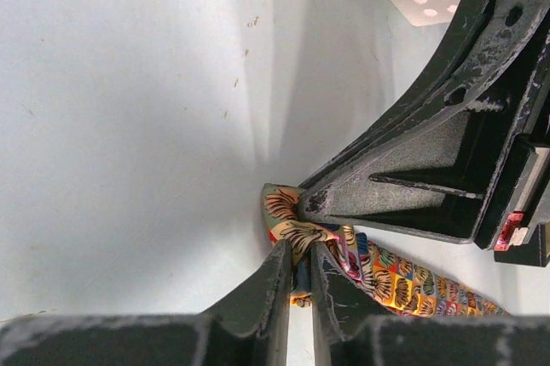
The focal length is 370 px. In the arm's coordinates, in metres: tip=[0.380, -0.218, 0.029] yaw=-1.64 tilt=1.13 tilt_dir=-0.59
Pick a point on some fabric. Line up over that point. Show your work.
Fabric: at (419, 294)
Where the gripper would land: (300, 248)
Gap right in the picture ~ 0.129 m
Gap up in the picture ~ -0.041 m
Picture right, in the arm's axes = (cos(yaw), sin(yaw)) = (cos(-1.64), sin(-1.64)) = (-0.069, -0.998)
Picture up, in the arm's axes = (-sin(yaw), cos(yaw)) = (0.998, -0.069)
Move = gap right * picture right + gap up * picture up = 0.129 * (-0.069, -0.998) + (-0.041) * (0.998, -0.069) = (-0.050, -0.126) m
Goal = tip + move = (0.380, -0.218) + (-0.050, -0.126) = (0.330, -0.344) m
Length of the move = sqrt((-0.050)**2 + (-0.126)**2) = 0.136 m
Lined up before the move (within 0.02 m)? 0.136 >= 0.02, so no
